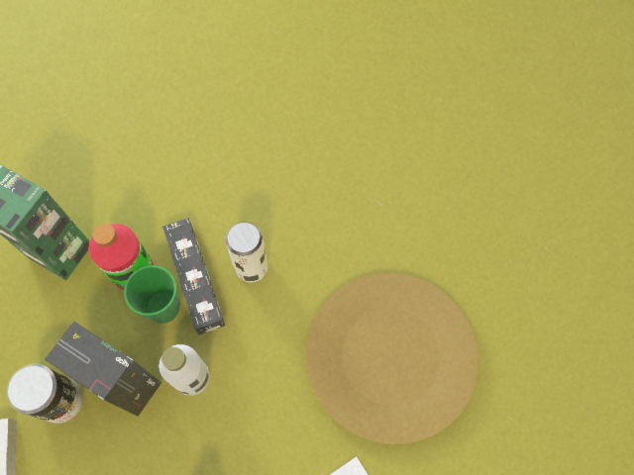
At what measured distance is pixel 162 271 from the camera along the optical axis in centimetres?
100.1

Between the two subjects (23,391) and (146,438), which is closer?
(23,391)

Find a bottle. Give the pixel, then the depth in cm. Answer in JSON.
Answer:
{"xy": [184, 369], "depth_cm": 91.0}

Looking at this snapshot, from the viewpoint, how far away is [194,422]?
1.006 meters

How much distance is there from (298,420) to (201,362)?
172mm

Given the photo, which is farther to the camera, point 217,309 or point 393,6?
point 393,6

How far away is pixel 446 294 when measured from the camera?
1.062 meters

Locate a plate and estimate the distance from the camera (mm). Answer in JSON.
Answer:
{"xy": [391, 358], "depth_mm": 1038}

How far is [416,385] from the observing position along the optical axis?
1.023 m

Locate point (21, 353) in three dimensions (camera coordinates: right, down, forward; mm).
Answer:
(-451, 178, 1042)

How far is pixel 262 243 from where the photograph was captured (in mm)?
975

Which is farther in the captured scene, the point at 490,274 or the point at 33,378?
the point at 490,274

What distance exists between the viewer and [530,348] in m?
1.048

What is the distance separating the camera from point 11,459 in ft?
3.185

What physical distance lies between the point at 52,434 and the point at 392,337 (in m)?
0.524

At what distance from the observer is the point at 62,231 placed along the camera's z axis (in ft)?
3.286

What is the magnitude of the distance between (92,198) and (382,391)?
1.865ft

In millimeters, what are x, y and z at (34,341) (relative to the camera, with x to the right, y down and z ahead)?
(-434, 160, 1048)

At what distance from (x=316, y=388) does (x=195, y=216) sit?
0.346 meters
